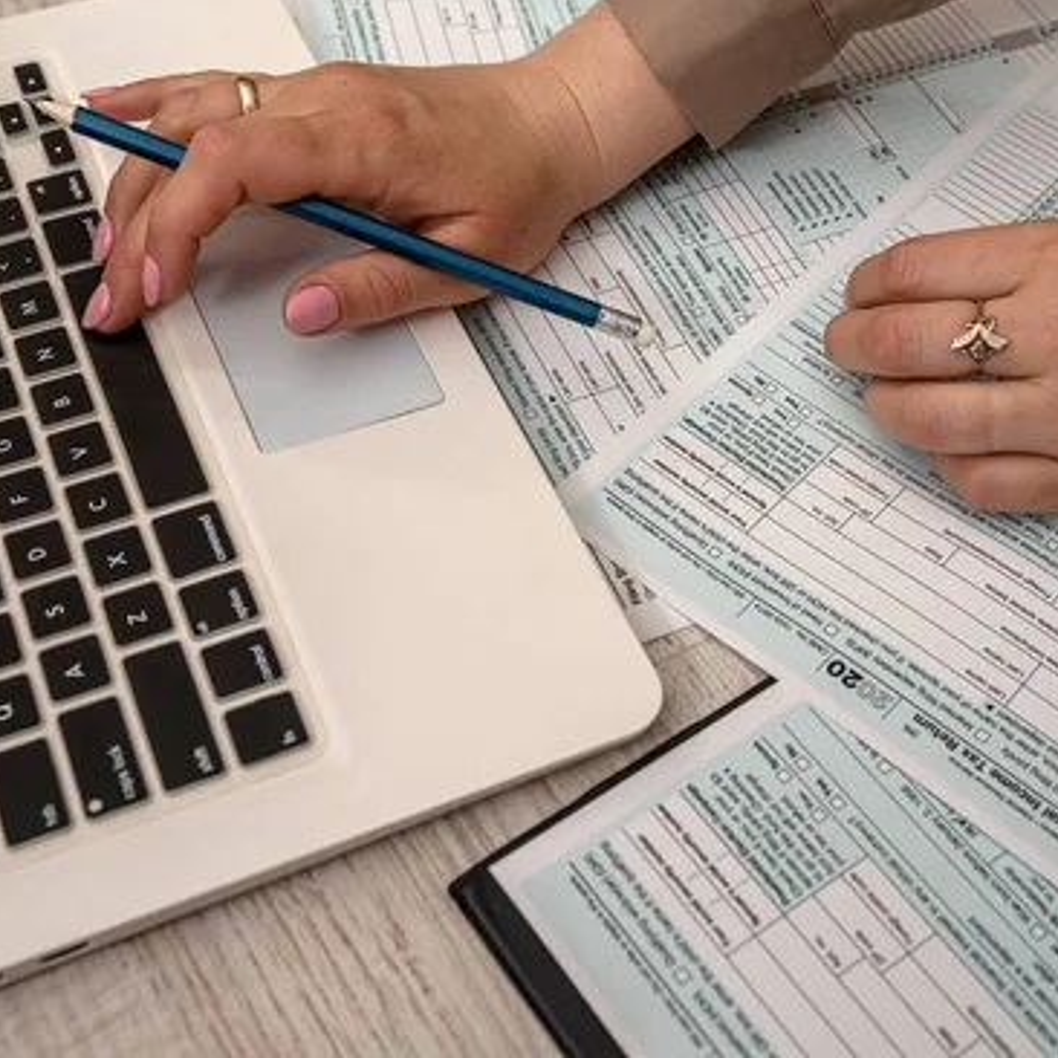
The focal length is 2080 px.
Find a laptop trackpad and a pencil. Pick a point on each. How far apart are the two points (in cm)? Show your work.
Laptop trackpad: at (293, 362), depth ≈ 67.2 cm
Pencil: at (371, 232), depth ≈ 67.8 cm
Offset across the image ≈ 5.0 cm
Depth offset = 67.8 − 67.2 = 0.6 cm
Distance = √(offset across the image² + depth offset²) = √(5.0² + 0.6²) = 5.0 cm
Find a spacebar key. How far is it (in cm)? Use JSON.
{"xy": [140, 406], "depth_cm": 65.2}
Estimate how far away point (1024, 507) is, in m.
0.663
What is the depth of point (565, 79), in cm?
74.0
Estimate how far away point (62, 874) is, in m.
0.574
